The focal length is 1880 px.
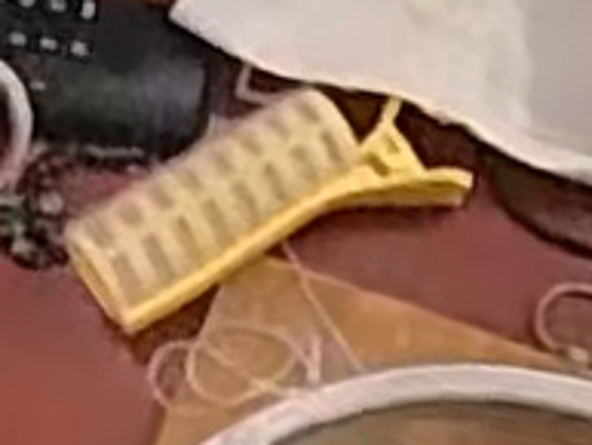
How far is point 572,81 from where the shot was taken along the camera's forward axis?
563mm

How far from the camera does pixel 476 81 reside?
1.842ft

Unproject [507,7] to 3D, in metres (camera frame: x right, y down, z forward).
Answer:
(0.064, -0.065, 0.571)

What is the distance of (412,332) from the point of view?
538mm

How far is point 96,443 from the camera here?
54.2 cm

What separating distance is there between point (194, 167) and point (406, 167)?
6.1 centimetres

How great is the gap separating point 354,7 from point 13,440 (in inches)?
6.41

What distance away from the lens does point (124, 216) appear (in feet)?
1.706

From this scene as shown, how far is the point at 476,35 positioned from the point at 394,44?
1.04 inches

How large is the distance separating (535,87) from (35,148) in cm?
15.1

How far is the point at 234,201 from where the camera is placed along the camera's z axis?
1.727 ft

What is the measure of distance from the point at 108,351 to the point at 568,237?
0.141 meters

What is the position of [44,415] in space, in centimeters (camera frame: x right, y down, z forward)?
(-7.3, 5.6, 54.7)

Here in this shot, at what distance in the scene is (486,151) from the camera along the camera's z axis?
0.550 m

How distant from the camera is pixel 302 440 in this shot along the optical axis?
452 mm

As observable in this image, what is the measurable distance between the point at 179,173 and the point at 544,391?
0.130 m

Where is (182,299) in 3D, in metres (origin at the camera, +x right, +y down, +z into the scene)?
(-0.032, 0.022, 0.527)

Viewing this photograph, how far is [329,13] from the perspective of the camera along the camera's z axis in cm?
56.0
